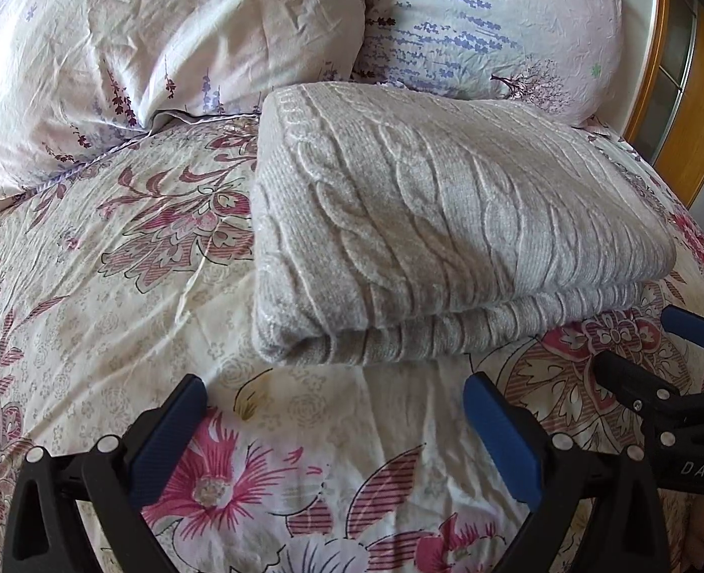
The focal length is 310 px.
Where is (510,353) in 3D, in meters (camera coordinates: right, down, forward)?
(0.076, 0.031, 0.131)

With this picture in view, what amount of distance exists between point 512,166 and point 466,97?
0.305 metres

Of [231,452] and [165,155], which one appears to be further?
[165,155]

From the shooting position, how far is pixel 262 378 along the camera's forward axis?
121mm

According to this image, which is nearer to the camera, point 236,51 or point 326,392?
point 326,392

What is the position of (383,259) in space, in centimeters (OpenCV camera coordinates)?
(0.9, -0.8, 8.7)

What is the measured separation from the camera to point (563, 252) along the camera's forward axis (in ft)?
0.323

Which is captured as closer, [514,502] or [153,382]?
[514,502]

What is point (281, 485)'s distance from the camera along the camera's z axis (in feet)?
0.311

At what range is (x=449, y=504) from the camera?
0.091 metres

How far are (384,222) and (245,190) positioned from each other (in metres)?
0.146

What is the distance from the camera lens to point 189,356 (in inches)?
4.90

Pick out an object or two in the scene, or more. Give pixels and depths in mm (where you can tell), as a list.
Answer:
- grey cable-knit sweater (438, 221)
- floral bedspread (102, 317): 132 mm

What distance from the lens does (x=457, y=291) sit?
0.094m

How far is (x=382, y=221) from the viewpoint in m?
0.092

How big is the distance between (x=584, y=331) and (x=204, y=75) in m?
0.371

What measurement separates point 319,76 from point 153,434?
327mm

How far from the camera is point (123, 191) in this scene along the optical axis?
0.680 feet
